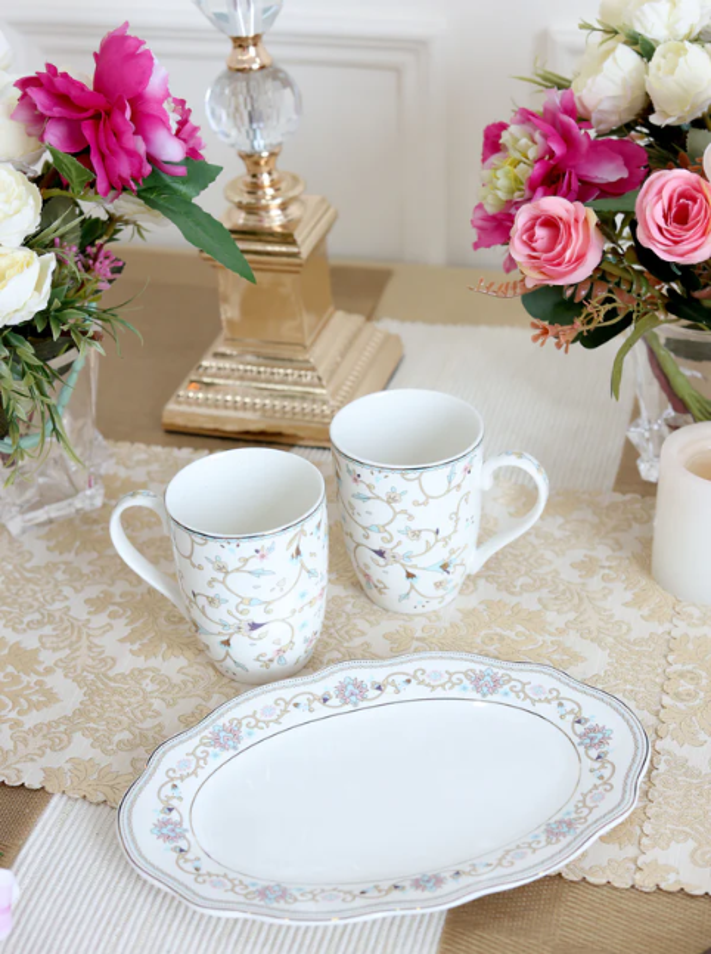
The second white mug seen at 244,557 has a width of 9.3 cm.
The clear glass sphere seen at 254,108 is roughly 5.6 cm across.
The longest measurement of the white porcelain platter is around 25.3 cm.
The distance separating the clear glass sphere seen at 254,108 and the second white mug seen at 244,557 is roughly 31.9 cm.
Looking through the camera, the gold ornate base seen at 283,386 is about 101.6 cm away.
